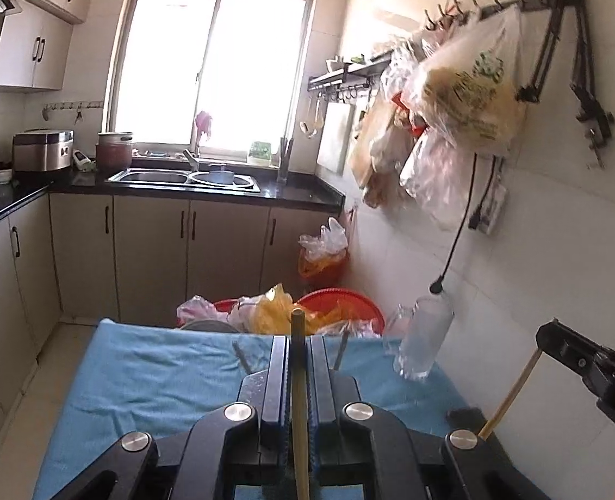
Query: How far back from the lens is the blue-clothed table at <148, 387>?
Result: Depth: 18.0 inches.
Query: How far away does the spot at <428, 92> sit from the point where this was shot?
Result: 23.7 inches.
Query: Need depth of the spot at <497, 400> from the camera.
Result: Close to 23.6 inches.
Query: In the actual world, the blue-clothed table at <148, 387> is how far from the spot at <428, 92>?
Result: Roughly 29.6 inches.
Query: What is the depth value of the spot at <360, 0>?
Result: It's roughly 58.3 inches from the lens.
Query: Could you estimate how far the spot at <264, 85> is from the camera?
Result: Somewhere near 74.4 inches.
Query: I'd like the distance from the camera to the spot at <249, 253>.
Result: That's 62.2 inches.
